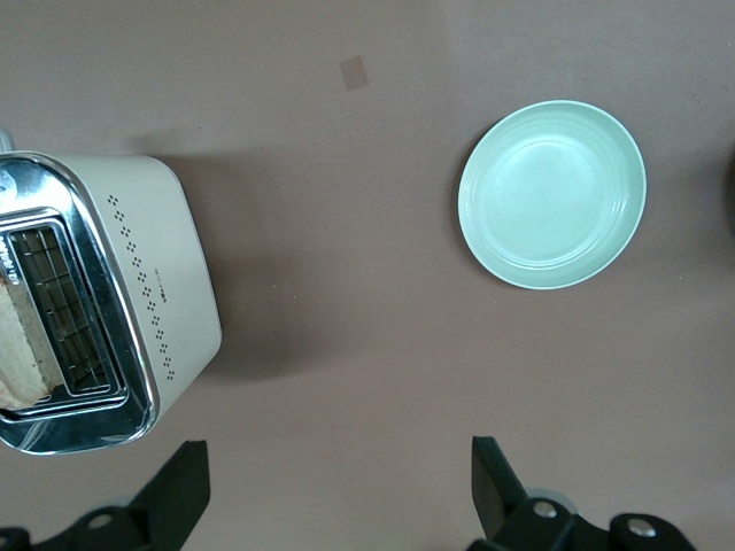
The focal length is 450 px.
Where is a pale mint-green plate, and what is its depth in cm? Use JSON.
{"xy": [552, 188], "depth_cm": 48.6}
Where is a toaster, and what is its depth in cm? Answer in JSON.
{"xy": [108, 293], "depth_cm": 34.2}
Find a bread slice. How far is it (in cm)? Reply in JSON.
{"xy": [29, 366], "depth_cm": 34.6}
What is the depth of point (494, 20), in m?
0.45
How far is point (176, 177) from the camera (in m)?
0.48
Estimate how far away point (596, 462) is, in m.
0.58
